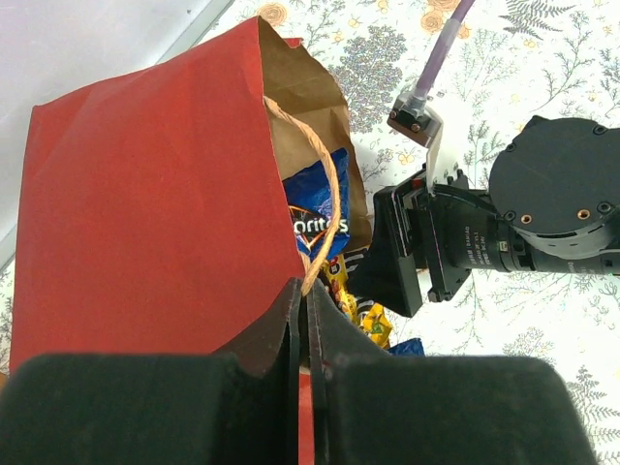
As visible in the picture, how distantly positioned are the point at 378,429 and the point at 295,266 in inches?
6.00

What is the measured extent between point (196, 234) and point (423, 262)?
0.557 feet

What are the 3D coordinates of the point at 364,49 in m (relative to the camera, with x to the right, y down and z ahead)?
(0.065, -0.232, 0.462)

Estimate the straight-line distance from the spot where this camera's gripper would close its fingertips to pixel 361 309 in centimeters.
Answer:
21.3

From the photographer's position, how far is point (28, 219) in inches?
10.88

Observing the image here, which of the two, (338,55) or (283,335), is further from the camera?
(338,55)

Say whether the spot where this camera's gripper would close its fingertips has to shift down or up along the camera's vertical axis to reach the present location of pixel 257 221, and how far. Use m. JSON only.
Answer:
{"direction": "up", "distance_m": 0.027}

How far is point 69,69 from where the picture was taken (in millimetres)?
387

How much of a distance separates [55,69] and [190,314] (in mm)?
327

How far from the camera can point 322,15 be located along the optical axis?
47.6 centimetres

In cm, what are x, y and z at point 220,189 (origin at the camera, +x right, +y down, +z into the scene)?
(-5.2, -2.8, 21.3)

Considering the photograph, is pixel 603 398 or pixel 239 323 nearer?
pixel 239 323

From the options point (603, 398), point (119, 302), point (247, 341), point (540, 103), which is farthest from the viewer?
point (540, 103)

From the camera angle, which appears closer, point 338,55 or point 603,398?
point 603,398

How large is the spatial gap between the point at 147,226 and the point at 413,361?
23.1cm

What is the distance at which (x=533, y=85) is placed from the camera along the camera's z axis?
0.44m

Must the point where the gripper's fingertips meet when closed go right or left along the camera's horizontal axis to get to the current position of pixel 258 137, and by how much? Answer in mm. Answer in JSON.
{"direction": "left", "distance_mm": 25}

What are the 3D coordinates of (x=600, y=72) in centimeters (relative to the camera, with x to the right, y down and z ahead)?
(34.3, -19.7, 44.3)

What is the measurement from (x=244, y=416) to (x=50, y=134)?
339 mm

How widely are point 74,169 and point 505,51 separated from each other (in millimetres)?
481

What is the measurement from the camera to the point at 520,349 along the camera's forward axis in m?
0.37

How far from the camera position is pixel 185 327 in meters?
0.21

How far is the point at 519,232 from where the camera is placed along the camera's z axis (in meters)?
0.18

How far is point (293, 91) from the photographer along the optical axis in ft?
0.99

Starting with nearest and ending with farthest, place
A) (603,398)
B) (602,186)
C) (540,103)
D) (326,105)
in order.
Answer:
1. (602,186)
2. (326,105)
3. (603,398)
4. (540,103)

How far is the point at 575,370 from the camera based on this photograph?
0.37m

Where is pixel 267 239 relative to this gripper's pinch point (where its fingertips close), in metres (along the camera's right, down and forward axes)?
(-0.019, -0.018, 0.045)
